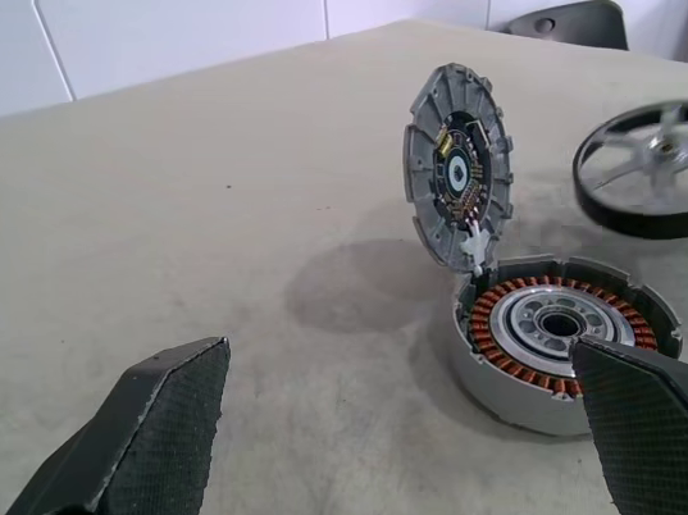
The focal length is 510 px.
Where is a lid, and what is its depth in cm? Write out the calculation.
Location: (456, 144)
Opposite edges: (458, 64), (458, 270)
Span in pixels = 270 - 64 = 206 px
Actual span ~ 8.6 cm
Depth = focal length * actual span / span in pixels = 510 * 8.6 / 206 = 21.3 cm
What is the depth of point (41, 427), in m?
0.211
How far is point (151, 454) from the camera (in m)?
0.069
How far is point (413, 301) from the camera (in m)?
0.261
